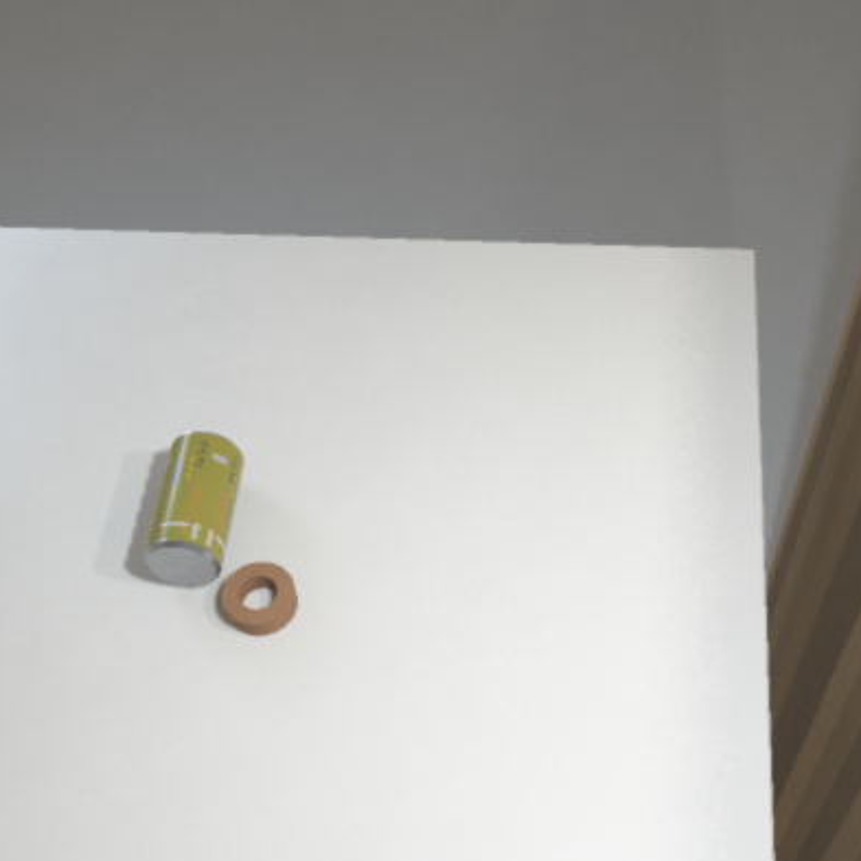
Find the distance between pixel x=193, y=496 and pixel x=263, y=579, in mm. around 90 mm
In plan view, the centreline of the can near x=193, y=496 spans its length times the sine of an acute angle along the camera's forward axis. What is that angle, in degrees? around 86°
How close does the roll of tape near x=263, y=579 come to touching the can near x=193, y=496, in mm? around 8 mm
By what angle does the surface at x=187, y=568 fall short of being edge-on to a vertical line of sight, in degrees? around 0°
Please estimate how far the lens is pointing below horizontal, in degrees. around 50°
